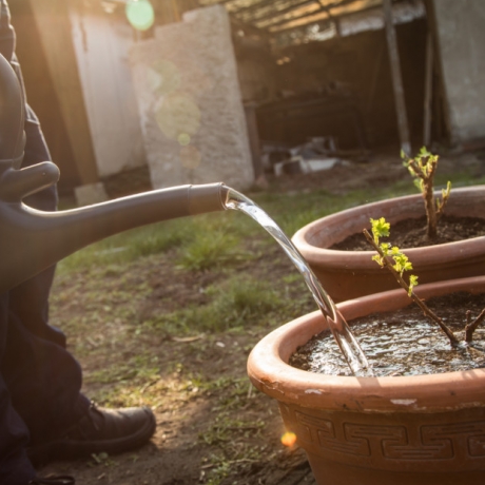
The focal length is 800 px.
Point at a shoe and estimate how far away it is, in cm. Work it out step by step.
Pixel: (98, 434)
Endpoints: (28, 456), (153, 418)
Size in pixels = sqrt((153 - 28)^2 + (456 - 418)^2) = 131 px
Physical size ≈ 23.8 cm
Depth = focal length * physical size / size in pixels = 800 * 23.8 / 131 = 145.3 cm
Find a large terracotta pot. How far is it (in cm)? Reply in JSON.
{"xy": [444, 255], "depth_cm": 128.1}
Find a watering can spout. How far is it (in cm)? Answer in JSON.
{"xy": [54, 234], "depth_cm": 102.1}
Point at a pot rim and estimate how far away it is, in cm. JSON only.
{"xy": [448, 249], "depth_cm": 128.2}
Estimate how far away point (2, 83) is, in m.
1.006
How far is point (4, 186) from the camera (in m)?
1.006
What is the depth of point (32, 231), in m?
1.016
